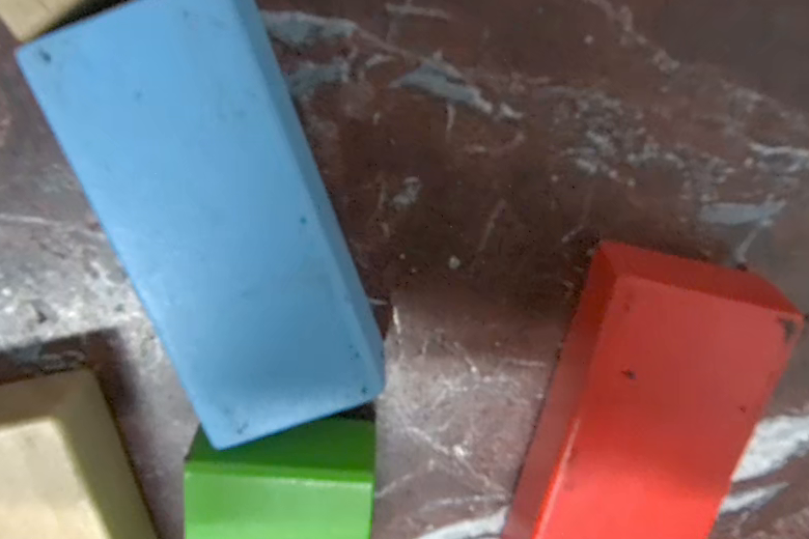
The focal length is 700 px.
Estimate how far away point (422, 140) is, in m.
0.108
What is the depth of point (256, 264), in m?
0.098
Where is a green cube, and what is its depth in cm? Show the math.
Position in the image: (275, 527)
Edge pixels: (184, 516), (372, 516)
Span in pixels = 372 - 184 = 188 px
Real span ≈ 3.0 cm
Depth = focal length · real span / span in pixels = 700 · 3.0 / 188 = 11.2 cm
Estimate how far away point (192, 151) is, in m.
0.092
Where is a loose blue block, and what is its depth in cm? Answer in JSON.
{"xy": [200, 211], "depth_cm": 9.5}
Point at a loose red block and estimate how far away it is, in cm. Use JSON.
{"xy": [641, 438], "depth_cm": 11.2}
